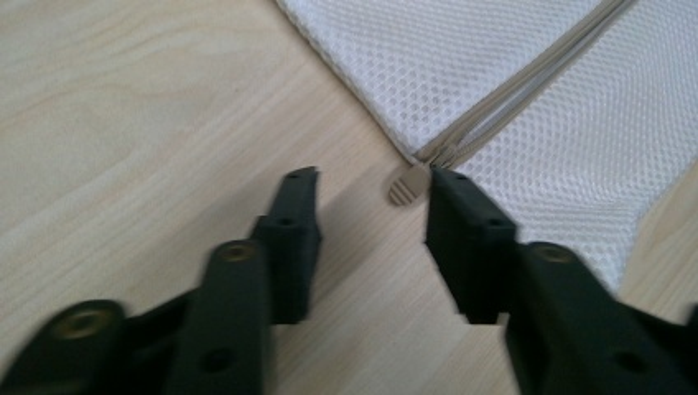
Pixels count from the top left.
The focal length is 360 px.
**I need to know which of the spot at pixel [394, 94] and the spot at pixel [201, 231] is farther from the camera. Reply in plain English.**
The spot at pixel [394, 94] is further away.

**Which lies at the greater depth: the spot at pixel [581, 214] or the spot at pixel [163, 193]? Reply in plain English.**
The spot at pixel [581, 214] is deeper.

**Find the distance between the spot at pixel [521, 107] and the camera. (in centimetres) Reply in plain English.**
It's roughly 15.7 cm from the lens.

**what's the gap in depth from the spot at pixel [591, 255] to the spot at pixel [598, 17]
(in centimetres) Reply in plain English.**
About 3.1 cm.

**distance from the spot at pixel [581, 214] to the spot at pixel [598, 17] in centimetres? Reply in plain English.**
Around 10.2 cm, point to point.

**Please determine how far apart the spot at pixel [591, 255] and the spot at pixel [201, 231] are. (in centimetres) Reply in plain English.**
Straight line: 15.1 cm.

